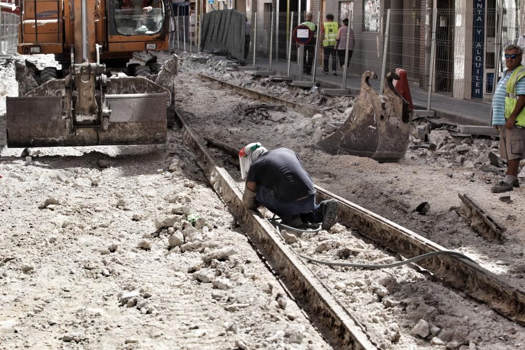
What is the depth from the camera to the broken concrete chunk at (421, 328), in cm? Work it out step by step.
Opposite edges: (425, 320), (414, 335)
Actual size across the line of sight ≈ 12.9 cm
Size in pixels = √((425 − 414)² + (335 − 320)²) = 19 px
Focal length ≈ 750 px
Depth = focal length × actual size ÷ size in pixels = 750 × 12.9 ÷ 19 = 509.2 cm
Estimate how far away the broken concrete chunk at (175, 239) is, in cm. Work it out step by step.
Opposite edges: (176, 230), (176, 246)
Actual size across the line of sight ≈ 15.5 cm
Size in pixels = 246 − 230 = 16 px
Depth = focal length × actual size ÷ size in pixels = 750 × 15.5 ÷ 16 = 726.6 cm
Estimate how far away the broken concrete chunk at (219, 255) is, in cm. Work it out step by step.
Opposite edges: (202, 259), (235, 250)
Actual size across the line of sight ≈ 31.4 cm
Size in pixels = √((235 − 202)² + (259 − 250)²) = 34 px
Depth = focal length × actual size ÷ size in pixels = 750 × 31.4 ÷ 34 = 692.6 cm
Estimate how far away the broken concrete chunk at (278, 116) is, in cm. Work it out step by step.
Opposite edges: (269, 116), (286, 116)
Actual size across the line of sight ≈ 38.2 cm
Size in pixels = 286 − 269 = 17 px
Depth = focal length × actual size ÷ size in pixels = 750 × 38.2 ÷ 17 = 1685.3 cm
